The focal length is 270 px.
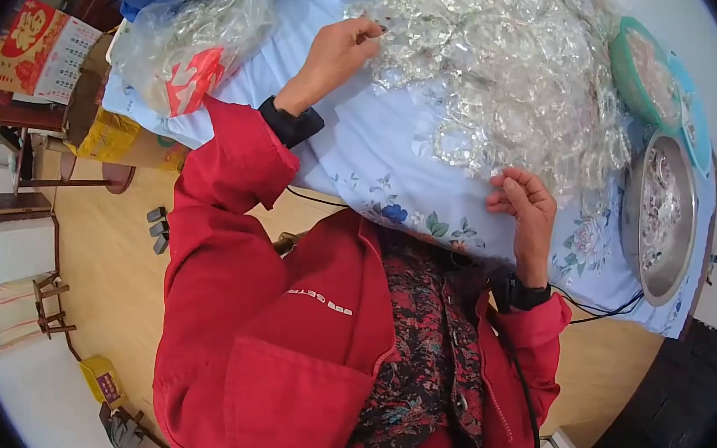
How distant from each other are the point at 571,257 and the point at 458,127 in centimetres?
28.9

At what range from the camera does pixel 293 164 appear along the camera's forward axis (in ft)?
0.949

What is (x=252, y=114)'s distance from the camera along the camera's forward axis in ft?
0.815

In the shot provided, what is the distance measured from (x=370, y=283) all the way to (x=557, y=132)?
0.328 meters

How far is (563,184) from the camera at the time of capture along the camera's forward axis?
0.308m

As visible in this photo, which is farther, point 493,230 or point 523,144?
point 493,230

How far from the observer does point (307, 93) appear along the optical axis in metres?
0.256

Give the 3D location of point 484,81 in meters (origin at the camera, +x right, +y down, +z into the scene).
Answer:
(0.180, -0.203, 0.309)

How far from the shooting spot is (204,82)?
0.314 m

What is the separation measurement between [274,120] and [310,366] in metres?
0.235

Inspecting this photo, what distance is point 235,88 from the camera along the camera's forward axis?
14.36 inches

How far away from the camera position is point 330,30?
0.236 metres

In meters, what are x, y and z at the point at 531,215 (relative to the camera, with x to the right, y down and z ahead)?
(0.202, -0.009, 0.262)

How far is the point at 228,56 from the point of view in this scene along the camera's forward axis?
31.7 cm

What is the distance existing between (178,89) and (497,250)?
54.0 centimetres

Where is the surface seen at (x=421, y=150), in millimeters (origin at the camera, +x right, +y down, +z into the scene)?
(87, -101, 349)

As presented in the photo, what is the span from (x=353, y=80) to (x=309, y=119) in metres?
0.095

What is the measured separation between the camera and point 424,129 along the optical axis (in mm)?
345

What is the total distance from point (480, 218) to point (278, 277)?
280 millimetres
